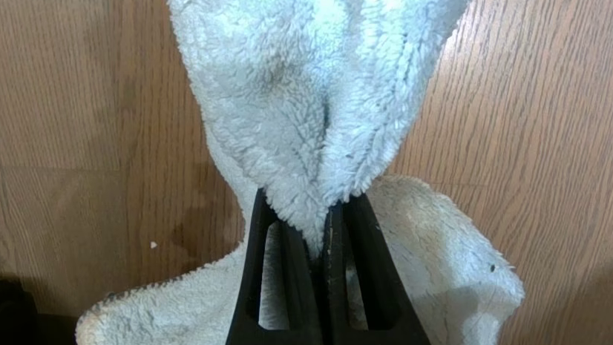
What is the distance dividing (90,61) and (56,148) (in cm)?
10.0

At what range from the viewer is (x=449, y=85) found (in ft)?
1.503

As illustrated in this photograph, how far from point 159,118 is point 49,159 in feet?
0.420

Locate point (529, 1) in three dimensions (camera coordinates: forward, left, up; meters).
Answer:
(0.437, -0.191, 0.147)

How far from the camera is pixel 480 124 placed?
472mm

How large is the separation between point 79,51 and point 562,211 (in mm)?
504

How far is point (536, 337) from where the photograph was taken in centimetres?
55.6

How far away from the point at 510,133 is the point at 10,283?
545 mm

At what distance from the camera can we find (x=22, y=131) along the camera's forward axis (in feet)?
1.540

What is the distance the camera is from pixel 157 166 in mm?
482

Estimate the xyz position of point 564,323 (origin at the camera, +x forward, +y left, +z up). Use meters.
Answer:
(0.552, -0.289, -0.172)

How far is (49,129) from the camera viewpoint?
0.469 metres

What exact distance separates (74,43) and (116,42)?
4.1 centimetres

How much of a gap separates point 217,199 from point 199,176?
0.031 meters

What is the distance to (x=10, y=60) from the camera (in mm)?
447

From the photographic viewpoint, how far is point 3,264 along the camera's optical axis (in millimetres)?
514

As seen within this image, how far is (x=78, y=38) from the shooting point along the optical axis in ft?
1.450

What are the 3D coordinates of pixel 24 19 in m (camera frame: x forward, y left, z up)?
(0.436, 0.265, 0.143)
